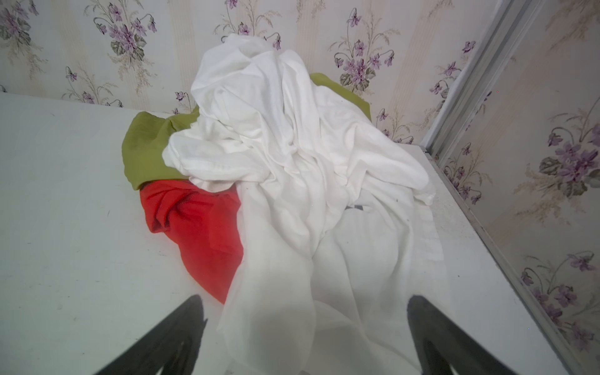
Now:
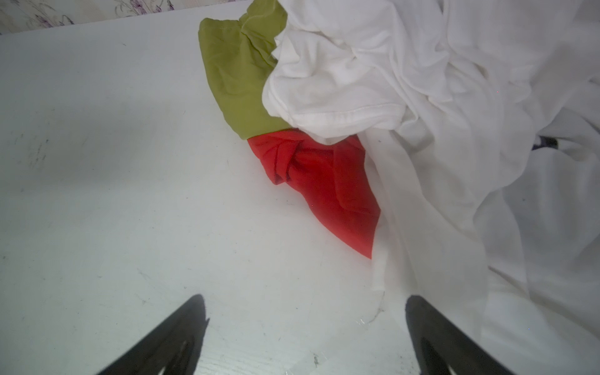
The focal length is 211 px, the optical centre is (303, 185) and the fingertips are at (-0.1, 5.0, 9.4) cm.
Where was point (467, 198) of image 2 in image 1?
[303, 231]
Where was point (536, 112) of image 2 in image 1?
[352, 192]
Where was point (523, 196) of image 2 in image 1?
[347, 240]
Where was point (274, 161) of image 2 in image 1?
[157, 205]
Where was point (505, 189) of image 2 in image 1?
[334, 234]
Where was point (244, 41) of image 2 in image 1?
[166, 122]
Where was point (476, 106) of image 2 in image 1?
[312, 177]
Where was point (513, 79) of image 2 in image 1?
[336, 171]
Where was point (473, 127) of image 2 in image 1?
[310, 188]
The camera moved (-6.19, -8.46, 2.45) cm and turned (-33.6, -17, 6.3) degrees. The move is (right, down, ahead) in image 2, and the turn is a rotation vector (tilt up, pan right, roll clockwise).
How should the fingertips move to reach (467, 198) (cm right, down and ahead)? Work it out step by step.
Same point in image 1: (303, 231)
Lens distortion: small
Corrected for the turn = (303, 231) rotated by (33.6, 17, -6.3) degrees = (369, 97)
Shift in y = 97 - 198 = -101 px
Pixels from centre = 97 - 185 = -88 px
Depth = (focal length * move down - pixels from centre * move ahead) / shift = (211 * (-8.46) - (-88) * 2.45) / (-101) = (-1785.06 - (-215.6)) / (-101) = -1569.46 / (-101) = 15.5 cm
Right of the camera = (x - centre x) * depth / focal length = (467 - 303) * 15.5 / 211 = 12.0 cm
Down from the camera = (y - centre y) * depth / focal length = (198 - 185) * 15.5 / 211 = 1.0 cm
From the fingertips = (right, down, depth) - fingertips = (12.0, 1.0, 15.5) - (-0.1, 5.0, 9.4) = (12.1, -4.0, 6.1) cm
Between the fingers? no
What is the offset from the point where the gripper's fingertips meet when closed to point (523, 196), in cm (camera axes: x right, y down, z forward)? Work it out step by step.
Same point in image 1: (347, 240)
Lens distortion: small
Corrected for the turn = (347, 240) rotated by (33.6, 17, -6.3) degrees = (423, 100)
Shift in x = 423 - 523 = -100 px
Pixels from centre = 423 - 303 = 120 px
Depth = (focal length * move right - pixels from centre * move ahead) / shift = (211 * (-6.19) - 120 * 2.45) / (-100) = (-1306.09 - 294) / (-100) = -1600.09 / (-100) = 16.0 cm
Right of the camera = (x - centre x) * depth / focal length = (523 - 303) * 16.0 / 211 = 16.7 cm
Down from the camera = (y - centre y) * depth / focal length = (196 - 185) * 16.0 / 211 = 0.8 cm
From the fingertips = (right, down, depth) - fingertips = (16.7, 0.8, 16.0) - (-0.1, 5.0, 9.4) = (16.8, -4.2, 6.6) cm
Between the fingers? no
